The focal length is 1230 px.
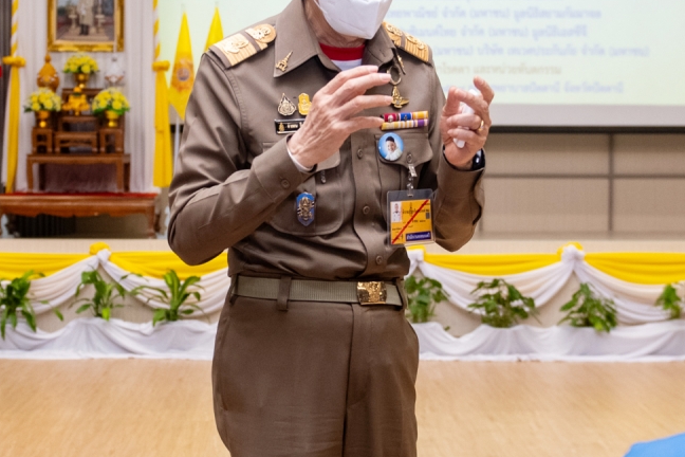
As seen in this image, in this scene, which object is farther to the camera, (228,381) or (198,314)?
(198,314)

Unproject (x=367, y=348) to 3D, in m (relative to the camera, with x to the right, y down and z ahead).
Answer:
(0.04, 0.19, 1.90)

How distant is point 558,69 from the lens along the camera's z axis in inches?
391

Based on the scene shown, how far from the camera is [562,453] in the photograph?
15.9 feet

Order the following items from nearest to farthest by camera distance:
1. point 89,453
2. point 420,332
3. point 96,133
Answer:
point 89,453 → point 420,332 → point 96,133

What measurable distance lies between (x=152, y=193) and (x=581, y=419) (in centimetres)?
424

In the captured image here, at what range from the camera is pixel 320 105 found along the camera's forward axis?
1.75 metres

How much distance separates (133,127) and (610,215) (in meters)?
3.99

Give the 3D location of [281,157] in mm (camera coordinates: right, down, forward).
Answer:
(-88, -102, 1771)

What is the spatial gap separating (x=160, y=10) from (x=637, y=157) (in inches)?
162

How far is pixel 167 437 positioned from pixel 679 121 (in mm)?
6342

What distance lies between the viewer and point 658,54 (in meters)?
10.0

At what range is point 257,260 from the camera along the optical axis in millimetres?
1933

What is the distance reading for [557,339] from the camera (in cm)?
718

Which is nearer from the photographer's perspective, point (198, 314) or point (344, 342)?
point (344, 342)

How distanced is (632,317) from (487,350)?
2.93ft

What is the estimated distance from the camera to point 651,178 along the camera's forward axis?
10346 millimetres

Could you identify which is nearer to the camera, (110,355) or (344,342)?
(344,342)

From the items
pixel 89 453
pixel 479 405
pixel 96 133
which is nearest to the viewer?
pixel 89 453

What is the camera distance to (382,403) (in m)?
1.91

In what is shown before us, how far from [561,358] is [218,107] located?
216 inches

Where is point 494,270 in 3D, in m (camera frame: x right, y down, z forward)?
(0.88, 0.24, 7.19)

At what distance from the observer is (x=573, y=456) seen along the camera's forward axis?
15.7 ft
